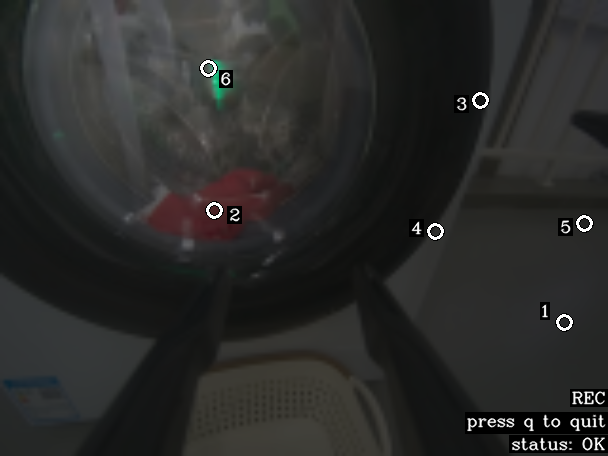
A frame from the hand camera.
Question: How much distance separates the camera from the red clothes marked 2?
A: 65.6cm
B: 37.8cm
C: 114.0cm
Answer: B

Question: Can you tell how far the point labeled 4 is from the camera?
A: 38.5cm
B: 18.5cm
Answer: A

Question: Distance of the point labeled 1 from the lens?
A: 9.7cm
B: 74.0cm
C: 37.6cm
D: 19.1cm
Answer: B

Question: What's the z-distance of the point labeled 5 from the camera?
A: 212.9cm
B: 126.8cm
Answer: B

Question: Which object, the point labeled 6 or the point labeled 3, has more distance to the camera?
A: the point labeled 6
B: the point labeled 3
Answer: A

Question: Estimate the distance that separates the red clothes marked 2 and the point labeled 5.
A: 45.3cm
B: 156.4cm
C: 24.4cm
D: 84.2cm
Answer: B

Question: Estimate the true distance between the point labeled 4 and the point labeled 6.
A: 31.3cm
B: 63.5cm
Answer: A

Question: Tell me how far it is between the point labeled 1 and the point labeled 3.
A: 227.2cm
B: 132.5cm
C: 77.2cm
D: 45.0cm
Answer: C

